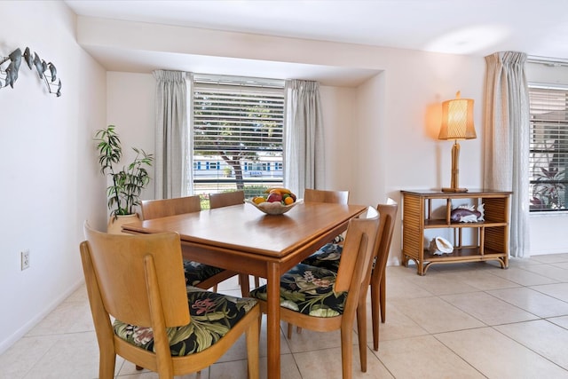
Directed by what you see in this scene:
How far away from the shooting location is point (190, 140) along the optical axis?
3.50 meters

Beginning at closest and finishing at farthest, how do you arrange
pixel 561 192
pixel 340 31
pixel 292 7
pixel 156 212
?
pixel 156 212 < pixel 292 7 < pixel 340 31 < pixel 561 192

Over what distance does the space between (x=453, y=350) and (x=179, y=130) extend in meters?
3.13

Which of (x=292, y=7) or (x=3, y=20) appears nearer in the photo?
(x=3, y=20)

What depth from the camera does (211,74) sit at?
3.52m

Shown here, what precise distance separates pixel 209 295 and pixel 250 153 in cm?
266

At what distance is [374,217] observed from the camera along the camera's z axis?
1.24 meters

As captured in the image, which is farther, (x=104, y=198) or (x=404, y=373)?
(x=104, y=198)

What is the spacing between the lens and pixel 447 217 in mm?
3119

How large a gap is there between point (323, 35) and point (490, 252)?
293 centimetres

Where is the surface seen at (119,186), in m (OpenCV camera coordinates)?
(-1.67, -0.03, 3.07)

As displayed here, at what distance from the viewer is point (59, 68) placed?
7.67ft

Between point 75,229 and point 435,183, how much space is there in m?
3.65

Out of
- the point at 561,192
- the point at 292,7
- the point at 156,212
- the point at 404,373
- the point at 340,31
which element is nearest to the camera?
the point at 404,373

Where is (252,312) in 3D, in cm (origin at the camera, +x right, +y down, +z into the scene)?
(-13, 50, 123)

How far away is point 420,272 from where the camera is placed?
304cm

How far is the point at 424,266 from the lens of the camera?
10.4 feet

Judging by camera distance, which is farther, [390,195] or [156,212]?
[390,195]

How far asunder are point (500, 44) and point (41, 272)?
4.68 meters

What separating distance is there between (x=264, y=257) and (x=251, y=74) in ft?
9.51

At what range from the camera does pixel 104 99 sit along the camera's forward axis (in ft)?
10.7

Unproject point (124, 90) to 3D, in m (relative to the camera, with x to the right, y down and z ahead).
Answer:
(-1.77, -1.10, 3.38)

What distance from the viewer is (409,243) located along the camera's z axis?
10.6 ft
